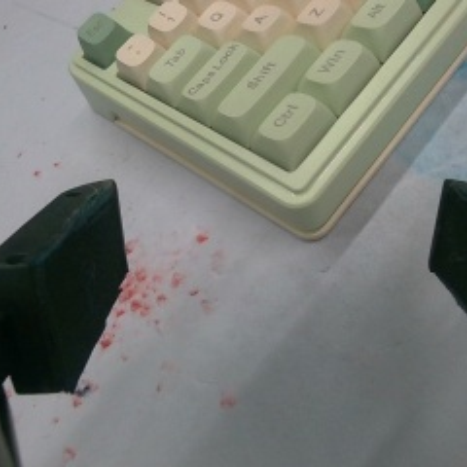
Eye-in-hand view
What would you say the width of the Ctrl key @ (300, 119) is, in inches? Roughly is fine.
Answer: Close to 1in.
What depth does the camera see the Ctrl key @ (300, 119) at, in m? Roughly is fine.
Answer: Close to 0.13m.
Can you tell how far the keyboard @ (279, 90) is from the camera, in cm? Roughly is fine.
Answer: Looks like 14cm.
